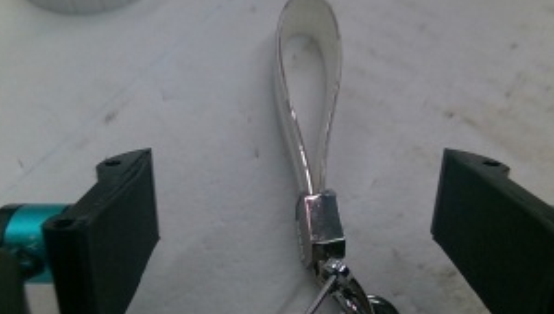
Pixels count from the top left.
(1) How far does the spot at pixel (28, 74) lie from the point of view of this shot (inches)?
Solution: 5.2 inches
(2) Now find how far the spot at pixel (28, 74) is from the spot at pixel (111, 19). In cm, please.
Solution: 3.6 centimetres
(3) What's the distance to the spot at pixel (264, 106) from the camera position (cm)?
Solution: 13.3 centimetres
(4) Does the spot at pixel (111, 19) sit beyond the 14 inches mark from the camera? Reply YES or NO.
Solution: NO
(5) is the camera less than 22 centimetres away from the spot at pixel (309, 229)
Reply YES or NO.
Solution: YES
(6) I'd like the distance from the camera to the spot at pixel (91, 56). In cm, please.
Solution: 13.8 centimetres
